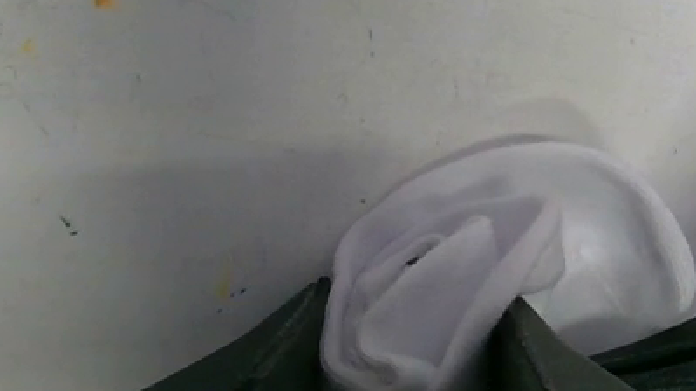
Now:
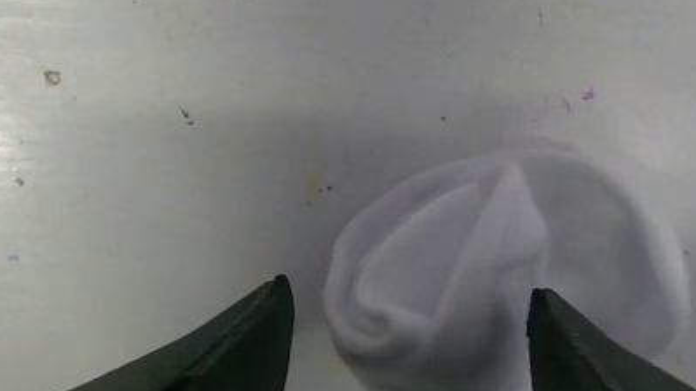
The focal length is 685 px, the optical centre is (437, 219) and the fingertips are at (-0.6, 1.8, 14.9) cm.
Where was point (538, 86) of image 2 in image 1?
[457, 158]
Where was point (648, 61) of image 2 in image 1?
[556, 126]
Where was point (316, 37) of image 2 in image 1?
[224, 122]
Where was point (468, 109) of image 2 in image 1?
[388, 189]
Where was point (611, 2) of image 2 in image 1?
[521, 70]
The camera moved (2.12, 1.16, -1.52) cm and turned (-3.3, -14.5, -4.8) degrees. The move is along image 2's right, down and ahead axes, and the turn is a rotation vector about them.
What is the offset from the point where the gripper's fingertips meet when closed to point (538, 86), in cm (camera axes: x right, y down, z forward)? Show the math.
Same point in image 1: (457, 158)
Lens distortion: small
With the camera's turn undone = (457, 158) rotated by (3.3, 14.5, 4.8) degrees = (643, 124)
Shift in x = 643 - 538 = 105 px
Pixels from centre = 643 - 437 = 206 px
Depth = (focal length · move right - pixels from centre · move ahead) / shift = (685 · 2.12 - 206 · (-1.52)) / 105 = (1452.2 - (-313.12)) / 105 = 1765.32 / 105 = 16.8 cm
Right of the camera = (x - centre x) · depth / focal length = (538 - 437) · 16.8 / 685 = 2.5 cm
Down from the camera = (y - centre y) · depth / focal length = (86 - 219) · 16.8 / 685 = -3.3 cm
Offset = (right, down, depth) - fingertips = (2.5, -3.3, 16.8) - (-0.6, 1.8, 14.9) = (3.1, -5.1, 1.9) cm
Would closing now pinch that exact spot? no
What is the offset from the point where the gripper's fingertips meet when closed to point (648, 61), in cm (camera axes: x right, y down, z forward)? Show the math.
Same point in image 1: (556, 126)
Lens distortion: small
With the camera's turn undone = (556, 126) rotated by (3.3, 14.5, 4.8) degrees = (759, 95)
Shift in x = 759 - 648 = 111 px
Pixels from centre = 759 - 437 = 322 px
Depth = (focal length · move right - pixels from centre · move ahead) / shift = (685 · 2.12 - 322 · (-1.52)) / 111 = (1452.2 - (-489.44)) / 111 = 1941.64 / 111 = 17.5 cm
Right of the camera = (x - centre x) · depth / focal length = (648 - 437) · 17.5 / 685 = 5.4 cm
Down from the camera = (y - centre y) · depth / focal length = (61 - 219) · 17.5 / 685 = -4.0 cm
Offset = (right, down, depth) - fingertips = (5.4, -4.0, 17.5) - (-0.6, 1.8, 14.9) = (6.0, -5.8, 2.6) cm
Would closing now pinch that exact spot? no
